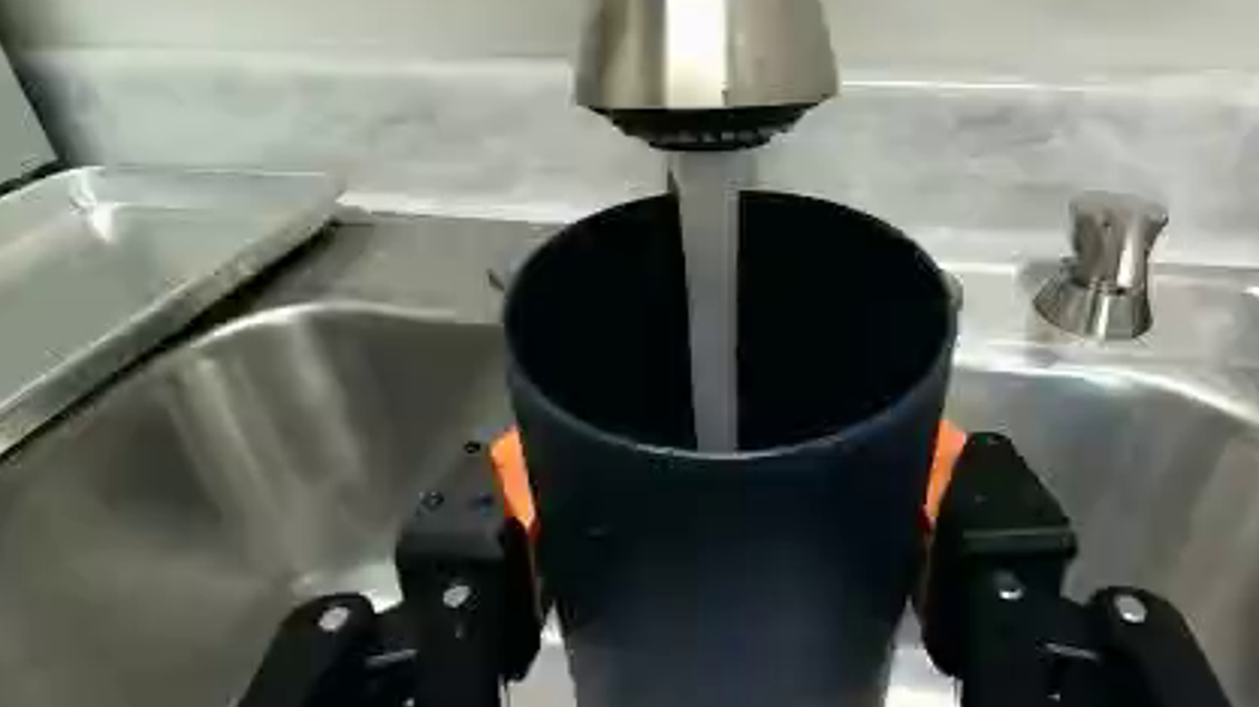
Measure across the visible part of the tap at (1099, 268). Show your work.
True size: about 6.7 cm
Edges: (1089, 338), (1110, 194)
Apparent size = sqrt((1110 - 1089)^2 + (338 - 194)^2) = 146 px
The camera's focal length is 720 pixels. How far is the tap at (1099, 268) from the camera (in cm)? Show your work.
Distance = focal length * true size / apparent size = 720 * 6.7 / 146 = 33.0 cm
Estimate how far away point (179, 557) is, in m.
0.36
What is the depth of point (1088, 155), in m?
0.40
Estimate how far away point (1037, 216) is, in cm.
41.5
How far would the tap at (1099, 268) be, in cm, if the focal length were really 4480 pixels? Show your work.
Distance = focal length * true size / apparent size = 4480 * 6.7 / 146 = 205.6 cm
